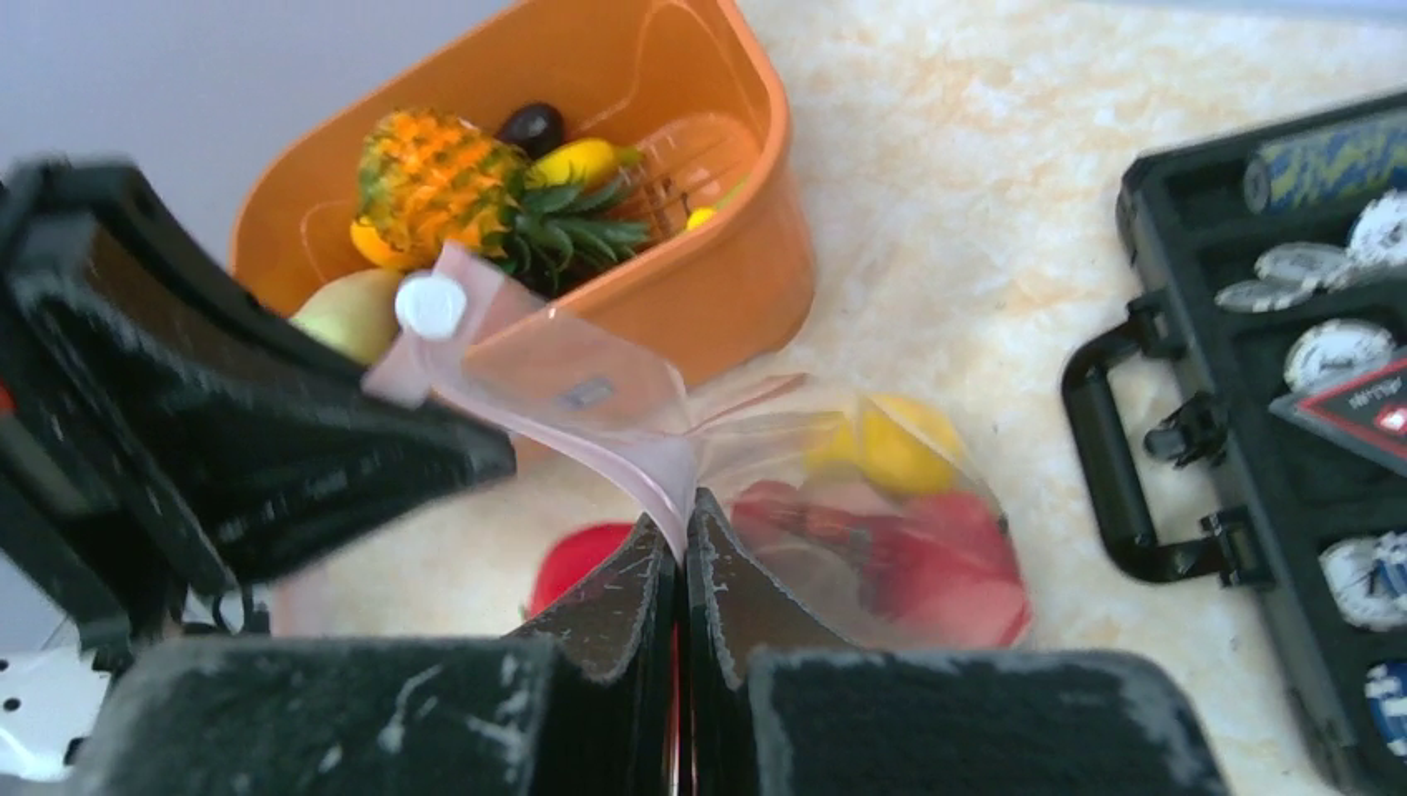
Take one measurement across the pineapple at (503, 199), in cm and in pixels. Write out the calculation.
Actual size ≈ 17.2 cm
Opposite edges: (359, 183), (606, 211)
Apparent size = √((606 − 359)² + (211 − 183)²) = 249 px
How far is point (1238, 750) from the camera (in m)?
0.33
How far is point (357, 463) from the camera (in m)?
0.19
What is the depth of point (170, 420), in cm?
15.8
